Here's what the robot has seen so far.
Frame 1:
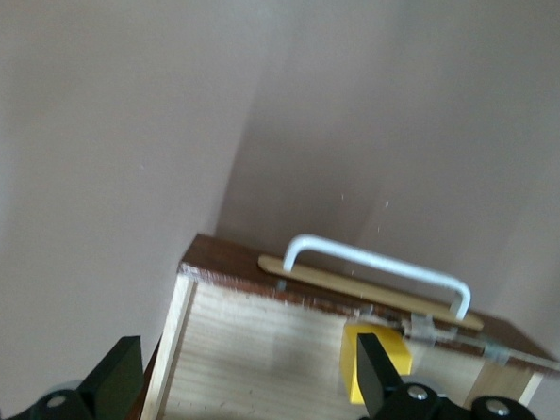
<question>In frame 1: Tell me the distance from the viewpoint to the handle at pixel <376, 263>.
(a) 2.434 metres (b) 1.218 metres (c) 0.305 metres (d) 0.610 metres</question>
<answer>c</answer>
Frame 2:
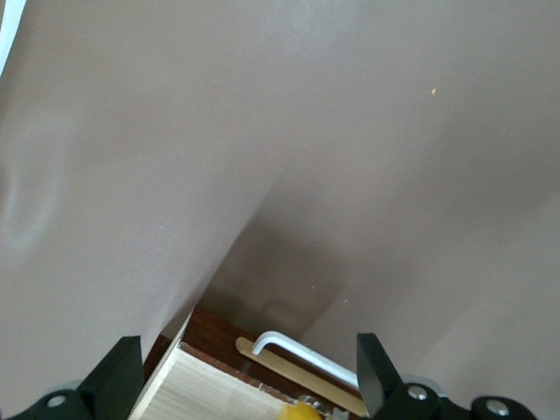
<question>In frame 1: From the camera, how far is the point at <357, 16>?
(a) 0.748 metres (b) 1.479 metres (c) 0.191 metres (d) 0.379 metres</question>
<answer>d</answer>
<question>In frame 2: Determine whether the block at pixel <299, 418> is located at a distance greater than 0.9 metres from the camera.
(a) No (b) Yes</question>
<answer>a</answer>
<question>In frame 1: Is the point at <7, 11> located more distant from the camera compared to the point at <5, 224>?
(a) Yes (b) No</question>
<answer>b</answer>
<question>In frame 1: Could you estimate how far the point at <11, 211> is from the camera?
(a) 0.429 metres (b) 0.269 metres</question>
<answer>a</answer>
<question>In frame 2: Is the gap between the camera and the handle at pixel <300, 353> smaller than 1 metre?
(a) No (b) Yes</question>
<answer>b</answer>
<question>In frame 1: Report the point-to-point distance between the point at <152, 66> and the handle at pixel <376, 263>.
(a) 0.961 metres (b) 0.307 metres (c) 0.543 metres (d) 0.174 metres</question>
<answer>b</answer>
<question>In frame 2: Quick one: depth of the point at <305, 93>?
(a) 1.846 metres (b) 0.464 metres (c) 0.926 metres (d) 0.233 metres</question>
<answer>b</answer>
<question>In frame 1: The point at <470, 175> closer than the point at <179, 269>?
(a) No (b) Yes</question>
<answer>a</answer>
